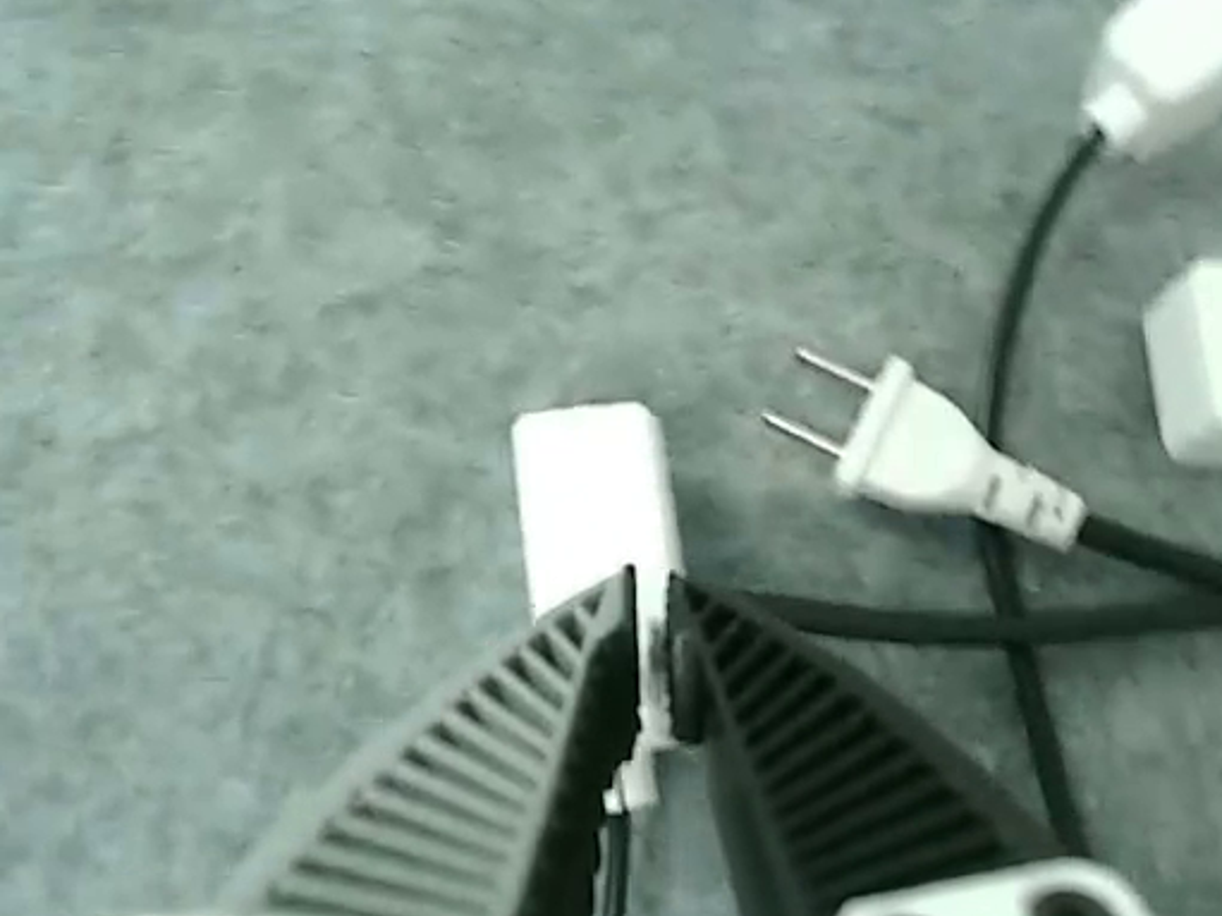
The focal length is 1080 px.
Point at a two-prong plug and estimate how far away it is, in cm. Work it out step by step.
Pixel: (912, 458)
Edge pixels: (889, 505), (961, 412)
Apparent size = sqrt((961 - 889)^2 + (505 - 412)^2) = 118 px
Actual size: about 2.0 cm
Depth = focal length * actual size / apparent size = 1080 * 2.0 / 118 = 18.3 cm
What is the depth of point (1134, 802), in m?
0.169
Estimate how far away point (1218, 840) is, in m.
0.168
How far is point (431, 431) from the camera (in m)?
0.189
